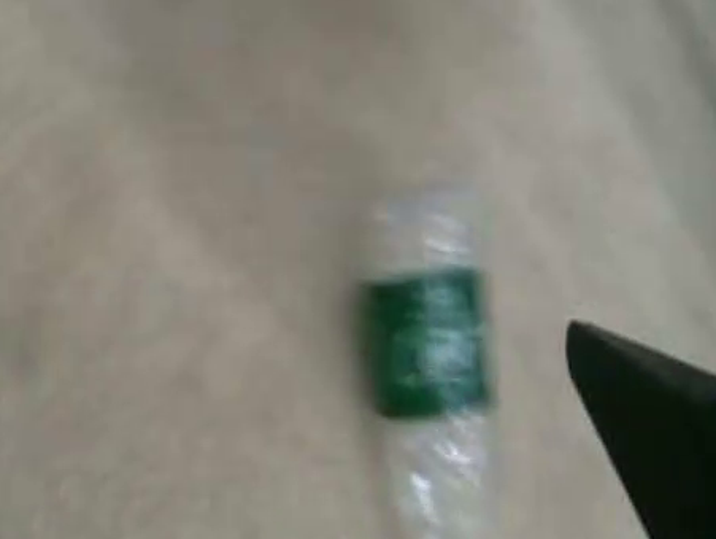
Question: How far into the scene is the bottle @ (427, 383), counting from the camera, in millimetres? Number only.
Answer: 412

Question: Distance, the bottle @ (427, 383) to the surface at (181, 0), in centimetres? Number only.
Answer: 19.1

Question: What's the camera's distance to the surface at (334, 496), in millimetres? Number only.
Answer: 406

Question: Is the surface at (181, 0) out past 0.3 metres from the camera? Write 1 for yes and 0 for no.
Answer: 1

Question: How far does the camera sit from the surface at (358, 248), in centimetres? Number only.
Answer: 45.1

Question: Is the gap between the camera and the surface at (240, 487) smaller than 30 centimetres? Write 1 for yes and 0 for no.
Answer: 0

